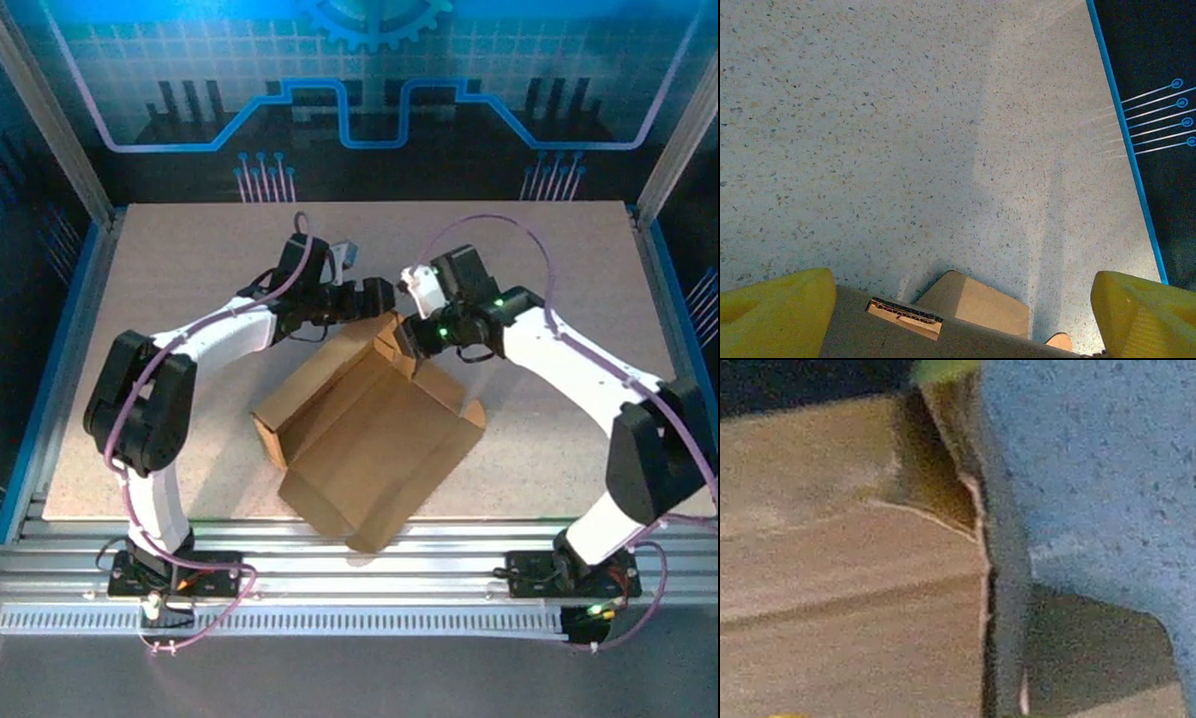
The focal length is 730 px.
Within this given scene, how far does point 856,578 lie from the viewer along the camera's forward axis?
0.244 meters

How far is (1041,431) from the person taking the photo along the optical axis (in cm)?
24.1

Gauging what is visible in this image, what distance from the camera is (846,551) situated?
0.804ft

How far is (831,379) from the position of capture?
5.9 cm

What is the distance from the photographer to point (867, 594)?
242 millimetres

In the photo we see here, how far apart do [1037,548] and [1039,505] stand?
0.014m

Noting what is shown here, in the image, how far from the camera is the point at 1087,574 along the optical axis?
0.235 m

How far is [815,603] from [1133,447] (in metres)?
0.117

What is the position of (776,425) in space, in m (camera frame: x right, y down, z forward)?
(-0.021, -0.013, 0.082)

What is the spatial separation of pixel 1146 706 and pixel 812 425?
0.174 metres

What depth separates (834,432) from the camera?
82mm

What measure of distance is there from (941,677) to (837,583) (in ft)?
0.152

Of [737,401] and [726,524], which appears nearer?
[737,401]

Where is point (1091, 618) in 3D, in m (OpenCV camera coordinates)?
(0.041, 0.024, 0.232)

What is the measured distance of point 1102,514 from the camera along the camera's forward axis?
236mm

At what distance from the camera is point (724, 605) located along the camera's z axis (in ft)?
0.815

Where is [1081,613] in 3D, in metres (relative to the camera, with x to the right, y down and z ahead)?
(0.038, 0.023, 0.233)

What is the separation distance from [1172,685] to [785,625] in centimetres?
12.5

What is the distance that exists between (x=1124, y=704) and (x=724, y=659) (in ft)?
0.432
